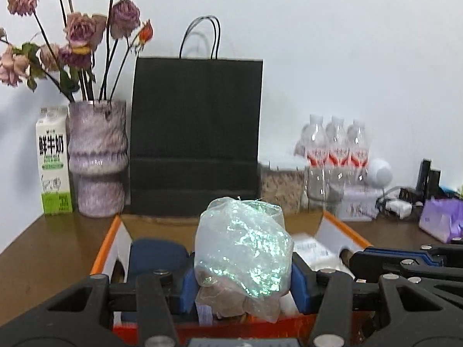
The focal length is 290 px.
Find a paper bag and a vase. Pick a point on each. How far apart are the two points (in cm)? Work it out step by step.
Paper bag: pixel (196, 130), depth ≈ 54.5 cm
Vase: pixel (97, 156), depth ≈ 50.7 cm
Gap across the image ≈ 19.9 cm
Depth gap = 54.5 - 50.7 = 3.8 cm
Straight-line distance = √(gap across the image² + depth gap²) = √(19.9² + 3.8²) = 20.3 cm
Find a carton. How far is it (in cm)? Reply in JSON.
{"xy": [52, 161], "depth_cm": 51.4}
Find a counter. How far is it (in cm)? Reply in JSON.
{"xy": [16, 262], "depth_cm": 34.4}
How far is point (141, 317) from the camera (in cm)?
6.9
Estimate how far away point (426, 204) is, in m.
0.573
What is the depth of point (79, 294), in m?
0.081
